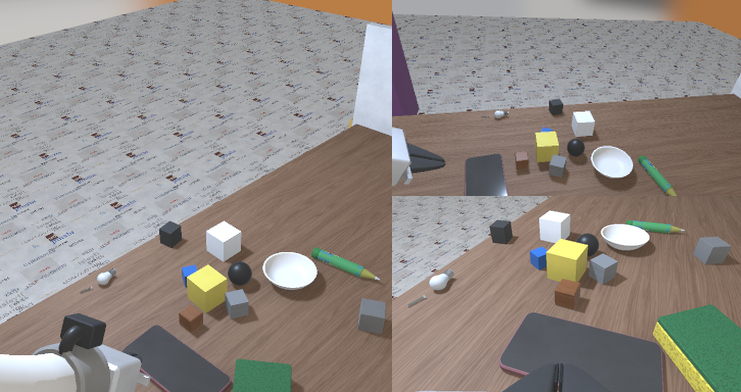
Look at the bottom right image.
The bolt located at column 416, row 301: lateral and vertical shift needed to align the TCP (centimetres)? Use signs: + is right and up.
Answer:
[-18.5, +2.6]
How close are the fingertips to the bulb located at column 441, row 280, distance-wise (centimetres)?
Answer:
23.4
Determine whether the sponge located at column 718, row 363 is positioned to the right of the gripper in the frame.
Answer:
yes
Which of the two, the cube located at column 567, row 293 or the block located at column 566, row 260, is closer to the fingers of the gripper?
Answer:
cube
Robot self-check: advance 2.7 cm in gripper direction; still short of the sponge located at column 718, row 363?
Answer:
yes
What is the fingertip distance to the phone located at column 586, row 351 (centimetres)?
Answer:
9.3
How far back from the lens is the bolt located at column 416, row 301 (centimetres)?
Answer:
27.4
